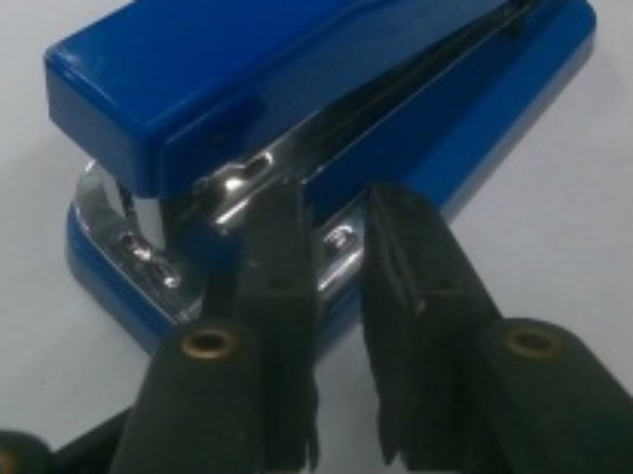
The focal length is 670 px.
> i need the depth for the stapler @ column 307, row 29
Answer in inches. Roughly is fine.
roughly 4 inches
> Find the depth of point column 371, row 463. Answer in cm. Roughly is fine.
roughly 12 centimeters
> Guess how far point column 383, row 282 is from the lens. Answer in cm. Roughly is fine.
roughly 9 centimeters
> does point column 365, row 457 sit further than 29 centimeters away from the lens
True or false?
false
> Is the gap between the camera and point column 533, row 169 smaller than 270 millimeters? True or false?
true
